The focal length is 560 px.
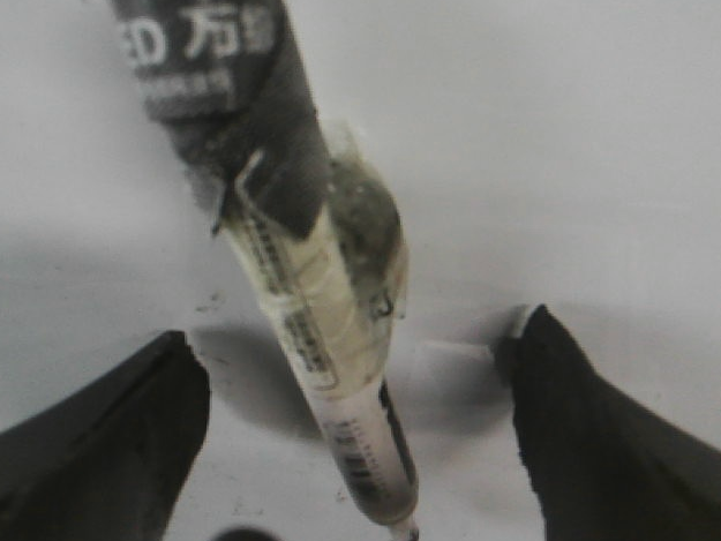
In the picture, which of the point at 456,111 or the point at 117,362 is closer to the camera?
the point at 456,111

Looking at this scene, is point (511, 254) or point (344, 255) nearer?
point (344, 255)

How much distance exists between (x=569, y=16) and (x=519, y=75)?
0.45 inches

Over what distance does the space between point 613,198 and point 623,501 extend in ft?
0.180

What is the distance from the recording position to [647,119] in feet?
0.322

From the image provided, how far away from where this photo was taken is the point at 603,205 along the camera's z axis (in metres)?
0.107

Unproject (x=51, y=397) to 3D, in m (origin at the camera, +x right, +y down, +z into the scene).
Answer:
(-0.071, 0.029, 0.133)

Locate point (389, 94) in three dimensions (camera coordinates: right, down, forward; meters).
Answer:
(0.005, -0.030, 0.096)

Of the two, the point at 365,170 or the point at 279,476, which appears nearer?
the point at 365,170

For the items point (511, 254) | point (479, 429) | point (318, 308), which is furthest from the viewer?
point (479, 429)

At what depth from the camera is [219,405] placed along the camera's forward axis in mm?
134

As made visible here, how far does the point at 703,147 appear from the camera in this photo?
10.1cm

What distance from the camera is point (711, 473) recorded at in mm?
67

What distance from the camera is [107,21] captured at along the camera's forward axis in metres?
0.090

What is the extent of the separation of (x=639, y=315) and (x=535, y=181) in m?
0.040

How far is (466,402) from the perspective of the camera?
0.439ft

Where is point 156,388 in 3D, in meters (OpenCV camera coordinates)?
(-0.034, 0.020, 0.096)

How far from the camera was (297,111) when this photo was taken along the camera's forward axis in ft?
0.244

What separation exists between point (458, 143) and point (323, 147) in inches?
1.18

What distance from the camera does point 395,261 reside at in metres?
0.103

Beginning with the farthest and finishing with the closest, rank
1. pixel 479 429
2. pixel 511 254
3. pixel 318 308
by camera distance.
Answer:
pixel 479 429 > pixel 511 254 > pixel 318 308

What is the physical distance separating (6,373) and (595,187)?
131mm

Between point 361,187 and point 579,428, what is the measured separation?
0.169ft
